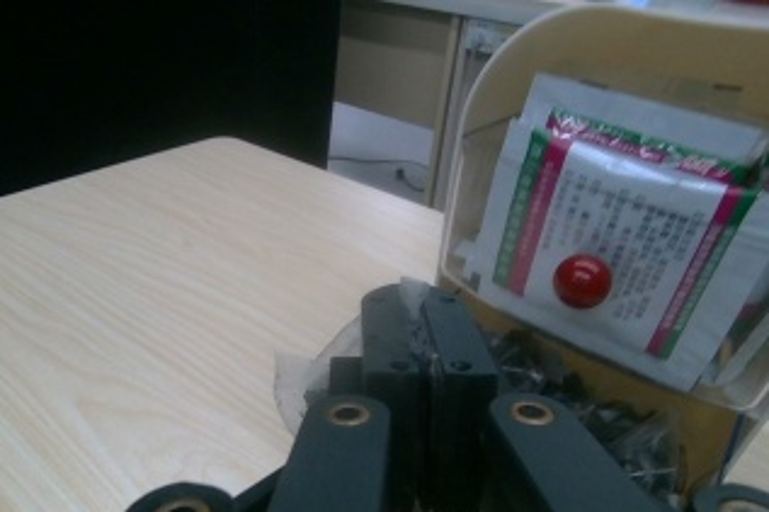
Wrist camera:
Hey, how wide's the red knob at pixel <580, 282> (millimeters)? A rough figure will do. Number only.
16
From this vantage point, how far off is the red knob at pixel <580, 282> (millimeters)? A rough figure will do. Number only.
162
